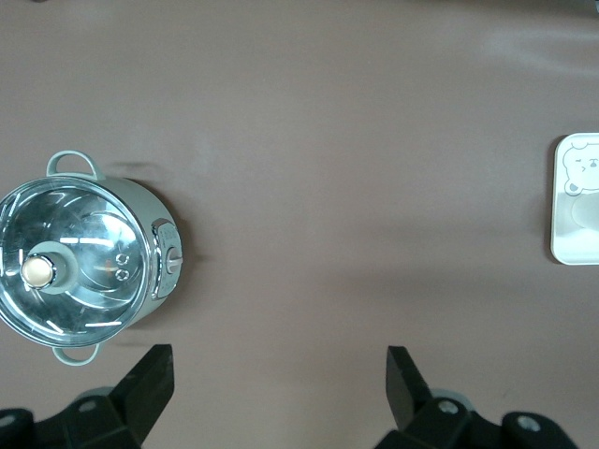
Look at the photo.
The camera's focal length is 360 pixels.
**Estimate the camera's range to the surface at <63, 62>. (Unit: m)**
0.602m.

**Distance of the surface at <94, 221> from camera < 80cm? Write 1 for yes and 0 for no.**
1

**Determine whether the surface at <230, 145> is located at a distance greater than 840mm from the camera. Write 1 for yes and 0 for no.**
0

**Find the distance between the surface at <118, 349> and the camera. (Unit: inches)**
The depth is 25.4in.

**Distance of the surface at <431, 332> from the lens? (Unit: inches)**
Estimated at 25.0in.

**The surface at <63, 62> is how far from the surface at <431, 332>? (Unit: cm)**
approx 78.1cm

